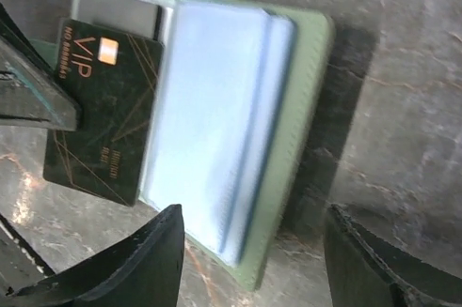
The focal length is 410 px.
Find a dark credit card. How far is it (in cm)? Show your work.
Location: (108, 59)
Endpoints: (85, 191), (113, 31)
Size in pixels = sqrt((113 - 85)^2 + (191 - 31)^2) = 162 px
Physical size: about 8.2 cm
Distance from the camera = focal length * physical size / size in pixels = 410 * 8.2 / 162 = 20.8 cm
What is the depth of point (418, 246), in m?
0.141
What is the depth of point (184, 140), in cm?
17.9
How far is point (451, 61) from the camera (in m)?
0.129
